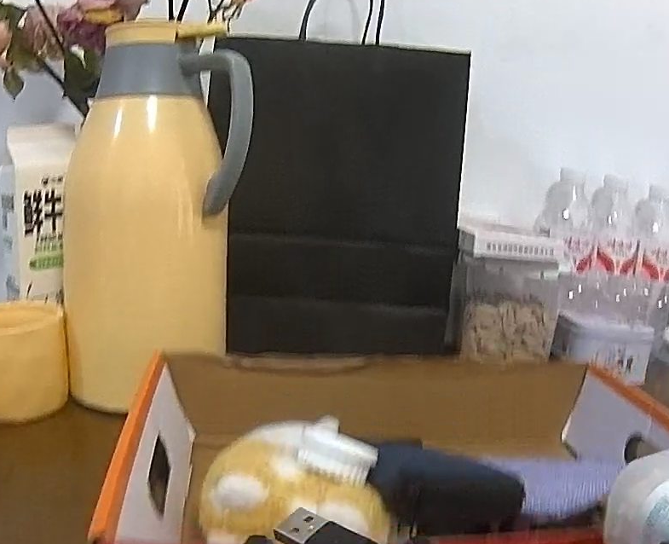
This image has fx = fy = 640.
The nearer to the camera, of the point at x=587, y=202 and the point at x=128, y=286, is the point at x=128, y=286.
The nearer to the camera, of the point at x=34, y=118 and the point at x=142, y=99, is the point at x=142, y=99.
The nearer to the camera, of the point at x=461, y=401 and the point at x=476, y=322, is the point at x=461, y=401.
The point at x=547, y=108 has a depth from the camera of 73.0 cm.
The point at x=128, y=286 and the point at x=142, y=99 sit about 14.6 cm from each other.
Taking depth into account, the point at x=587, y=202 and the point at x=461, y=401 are 40.3 cm apart.
